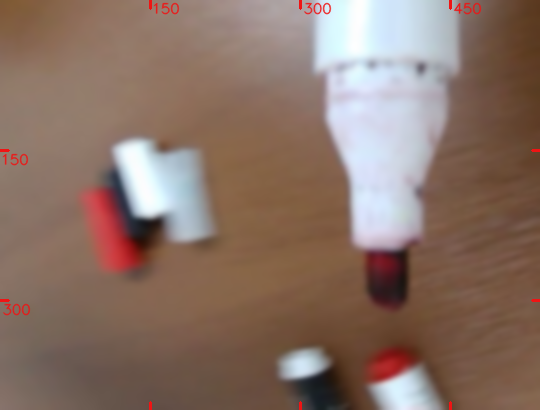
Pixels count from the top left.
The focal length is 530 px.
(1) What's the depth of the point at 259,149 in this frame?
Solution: 200 mm
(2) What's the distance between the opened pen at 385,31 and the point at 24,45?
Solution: 284 mm
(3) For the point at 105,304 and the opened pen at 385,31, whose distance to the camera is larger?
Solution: the point at 105,304
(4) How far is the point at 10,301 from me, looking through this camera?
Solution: 318 mm
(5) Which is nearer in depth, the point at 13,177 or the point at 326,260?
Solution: the point at 326,260
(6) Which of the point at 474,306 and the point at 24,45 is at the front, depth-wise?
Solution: the point at 474,306
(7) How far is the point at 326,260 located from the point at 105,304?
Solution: 132 mm
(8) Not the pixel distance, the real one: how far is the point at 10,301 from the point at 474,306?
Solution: 290 mm
